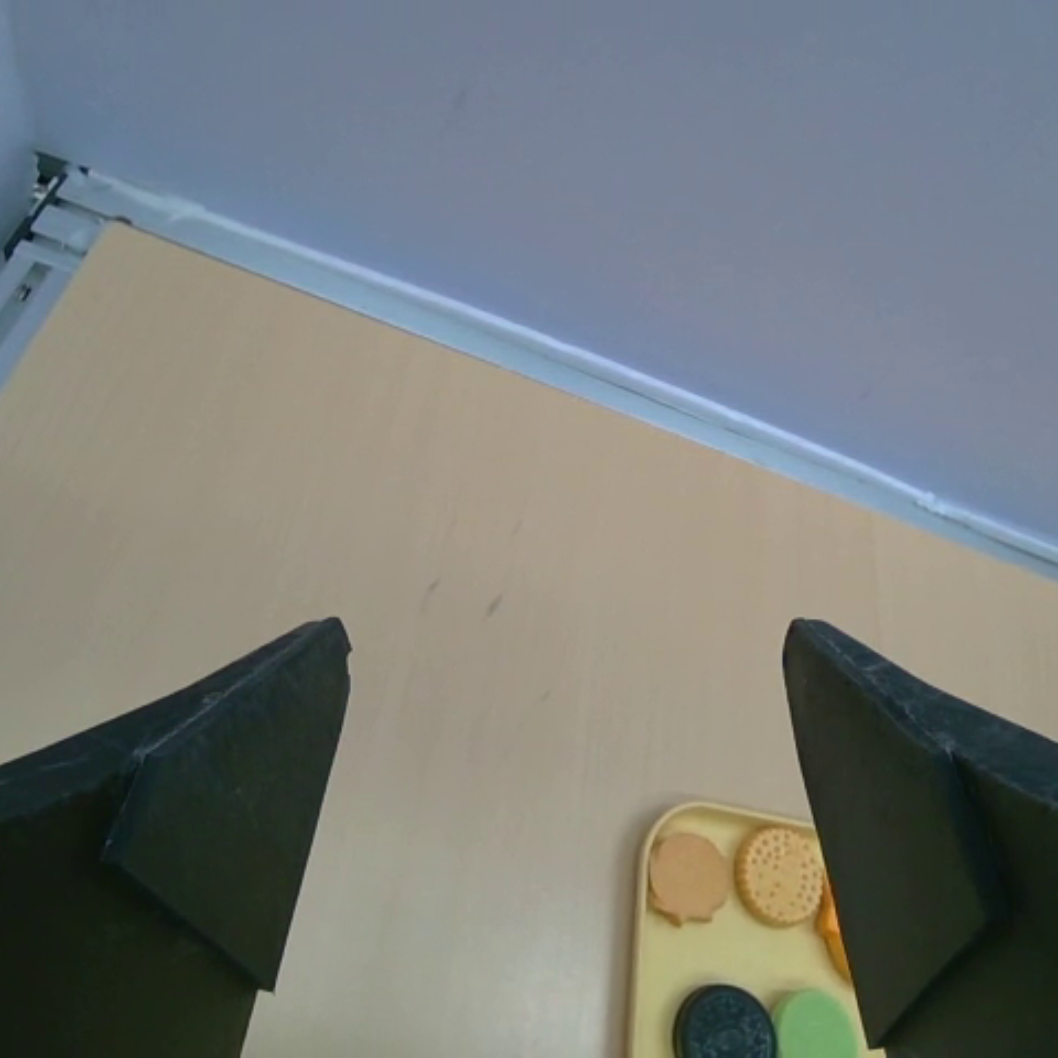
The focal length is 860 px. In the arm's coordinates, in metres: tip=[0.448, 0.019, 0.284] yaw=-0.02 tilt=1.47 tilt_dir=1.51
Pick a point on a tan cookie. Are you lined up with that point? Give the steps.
Tan cookie: pixel (776, 860)
Going straight down, the gripper lands at: (330, 901)
Error right in the image ≈ 0.215 m
Error up in the image ≈ 0.032 m
Image right, in the arm's axes = (cos(yaw), sin(yaw)) = (cos(-0.02), sin(-0.02)) = (1.000, -0.020)
Image up, in the arm's axes = (-sin(yaw), cos(yaw)) = (0.020, 1.000)
Move = error right × image right + error up × image up = 0.215 × (1.000, -0.020) + 0.032 × (0.020, 1.000) = (0.216, 0.028) m
Goal = tip + move = (0.448, 0.019) + (0.216, 0.028) = (0.664, 0.047) m
Distance to move = √(0.216² + 0.028²) = 0.218 m
Lined up (within 0.02 m)? 0.218 ≥ 0.02, so no
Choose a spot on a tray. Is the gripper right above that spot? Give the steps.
Tray: pixel (732, 948)
Going straight down, the gripper lands at: (330, 901)
Error right in the image ≈ 0.191 m
Error up in the image ≈ -0.009 m
Image right, in the arm's axes = (cos(yaw), sin(yaw)) = (cos(-0.02), sin(-0.02)) = (1.000, -0.020)
Image up, in the arm's axes = (-sin(yaw), cos(yaw)) = (0.020, 1.000)
Move = error right × image right + error up × image up = 0.191 × (1.000, -0.020) + (-0.009) × (0.020, 1.000) = (0.191, -0.013) m
Goal = tip + move = (0.448, 0.019) + (0.191, -0.013) = (0.639, 0.006) m
Distance to move = √(0.191² + (-0.013)²) = 0.191 m
Lined up (within 0.02 m)? 0.191 ≥ 0.02, so no
